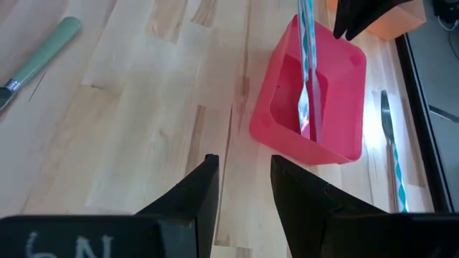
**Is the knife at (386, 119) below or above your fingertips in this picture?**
In the picture, the knife at (386, 119) is above the fingertips.

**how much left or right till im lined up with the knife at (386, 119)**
I'd say 26.7 centimetres to the right.

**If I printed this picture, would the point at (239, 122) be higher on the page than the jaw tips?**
Yes.

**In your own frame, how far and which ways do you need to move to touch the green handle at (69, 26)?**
The fingertips need to go 19.1 centimetres to the left, 7.1 centimetres up and 18.9 centimetres forward.

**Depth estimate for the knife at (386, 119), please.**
Approximately 40.6 centimetres.

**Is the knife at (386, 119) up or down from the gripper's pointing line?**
To aim directly at the knife at (386, 119), the end effector must shift, in its own frame, down.

